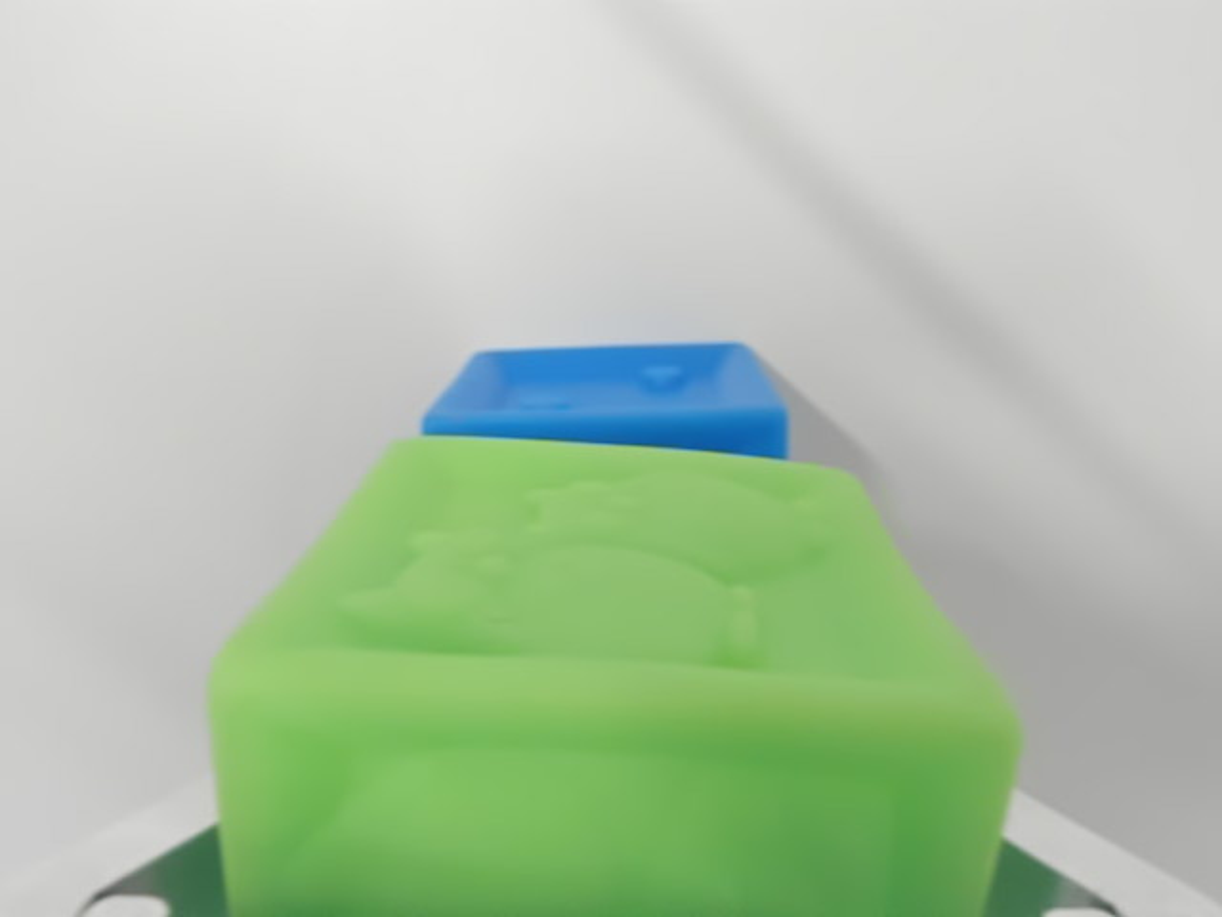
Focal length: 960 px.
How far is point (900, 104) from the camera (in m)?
0.176
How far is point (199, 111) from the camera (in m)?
0.175
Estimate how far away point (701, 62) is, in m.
0.174
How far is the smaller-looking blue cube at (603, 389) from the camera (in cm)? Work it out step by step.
Physical size: about 5.6 cm
Edges: (452, 380), (788, 402)
Apparent size = sqrt((788 - 452)^2 + (402 - 380)^2) = 337 px
Distance from the camera = focal length * physical size / apparent size = 960 * 5.6 / 337 = 16.0 cm
